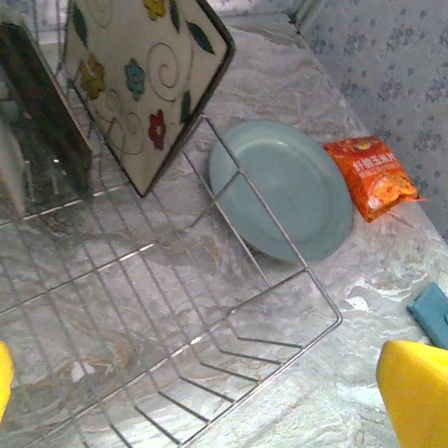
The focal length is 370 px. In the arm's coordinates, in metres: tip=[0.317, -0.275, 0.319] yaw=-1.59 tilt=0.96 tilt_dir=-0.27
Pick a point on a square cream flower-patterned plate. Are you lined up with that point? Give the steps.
Square cream flower-patterned plate: at (146, 61)
Where the gripper would land if it went straight down: (90, 397)
Offset right in the picture ≈ 0.003 m
Offset up in the picture ≈ 0.280 m
Picture right, in the arm's axes = (cos(yaw), sin(yaw)) = (cos(-1.59), sin(-1.59)) = (-0.019, -1.000)
Picture up, in the arm's axes = (-sin(yaw), cos(yaw)) = (1.000, -0.019)
Move = offset right × picture right + offset up × picture up = 0.003 × (-0.019, -1.000) + 0.280 × (1.000, -0.019) = (0.280, -0.008) m
Goal = tip + move = (0.317, -0.275) + (0.280, -0.008) = (0.597, -0.283) m
Distance to move = √(0.280² + (-0.008)²) = 0.280 m
Lined up (within 0.02 m)? 0.280 ≥ 0.02, so no
